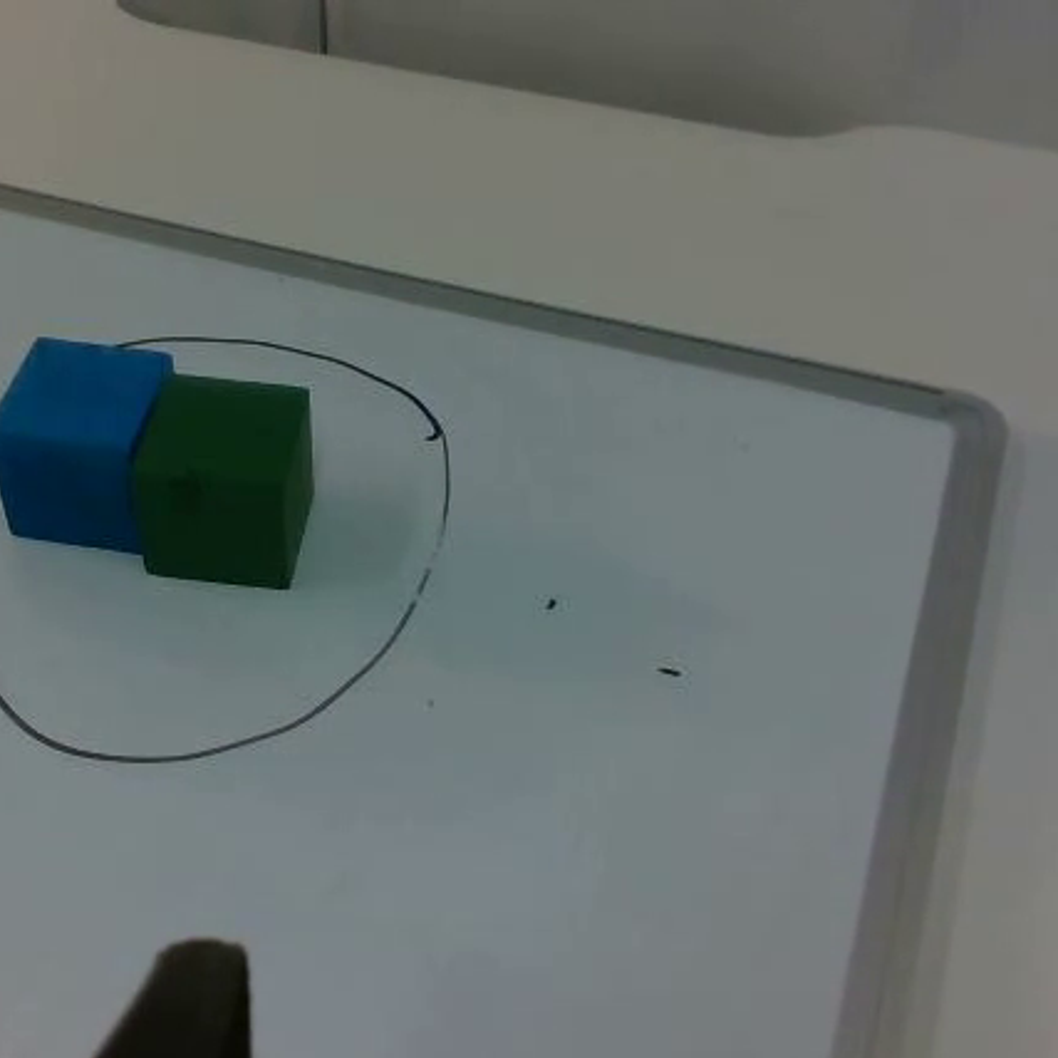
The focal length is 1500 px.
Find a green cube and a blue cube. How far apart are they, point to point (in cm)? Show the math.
Green cube: at (224, 464), depth ≈ 47.2 cm
Blue cube: at (63, 432), depth ≈ 48.5 cm
Gap across the image ≈ 5.4 cm
Depth gap = 48.5 − 47.2 = 1.3 cm
Straight-line distance = √(gap across the image² + depth gap²) = √(5.4² + 1.3²) = 5.6 cm
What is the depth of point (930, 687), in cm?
47.4
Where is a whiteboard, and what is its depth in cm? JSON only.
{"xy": [553, 885], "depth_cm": 42.9}
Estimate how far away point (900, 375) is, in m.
0.579
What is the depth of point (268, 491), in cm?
46.9
